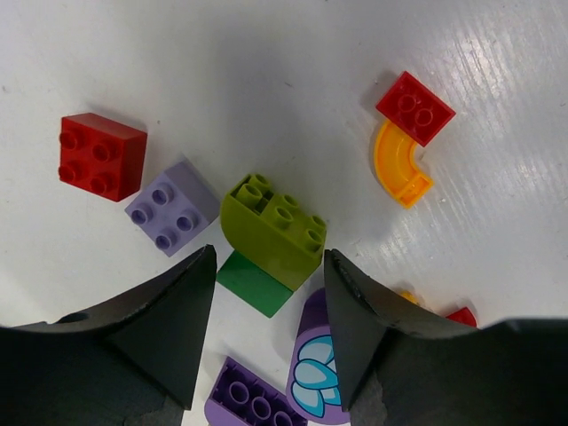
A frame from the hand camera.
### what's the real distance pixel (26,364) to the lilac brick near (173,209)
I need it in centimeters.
11

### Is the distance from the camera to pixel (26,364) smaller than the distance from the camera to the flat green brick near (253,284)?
yep

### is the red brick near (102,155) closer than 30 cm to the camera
yep

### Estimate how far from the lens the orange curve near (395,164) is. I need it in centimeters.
14

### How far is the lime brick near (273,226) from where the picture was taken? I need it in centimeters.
14

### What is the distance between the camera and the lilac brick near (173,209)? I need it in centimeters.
16

